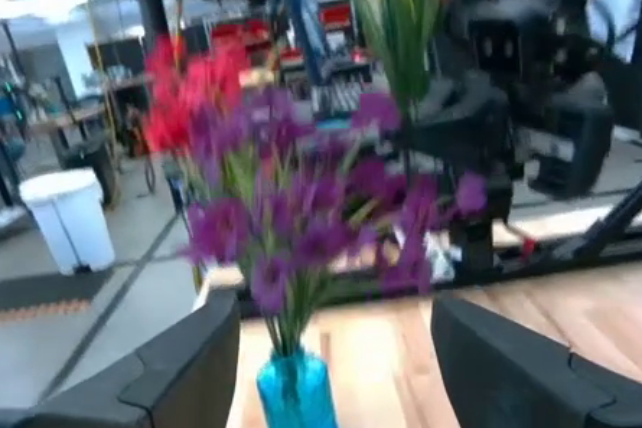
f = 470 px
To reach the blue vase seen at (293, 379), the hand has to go left.
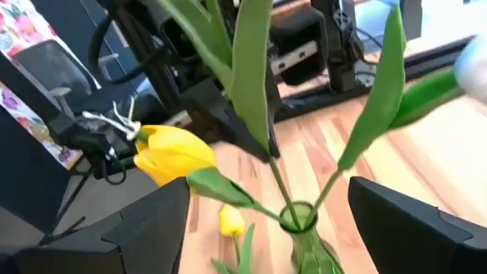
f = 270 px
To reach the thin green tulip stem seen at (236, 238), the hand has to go left.
